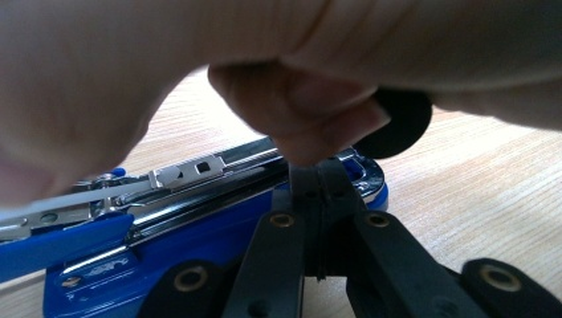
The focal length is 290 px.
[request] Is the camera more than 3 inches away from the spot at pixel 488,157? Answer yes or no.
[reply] yes
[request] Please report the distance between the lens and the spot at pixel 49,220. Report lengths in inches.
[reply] 3.2 inches
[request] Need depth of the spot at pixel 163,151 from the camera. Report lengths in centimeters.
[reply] 15.7 centimeters
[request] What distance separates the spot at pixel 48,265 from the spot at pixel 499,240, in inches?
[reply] 6.4 inches
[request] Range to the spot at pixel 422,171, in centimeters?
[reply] 15.2 centimeters
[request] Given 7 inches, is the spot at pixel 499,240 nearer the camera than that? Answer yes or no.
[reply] yes
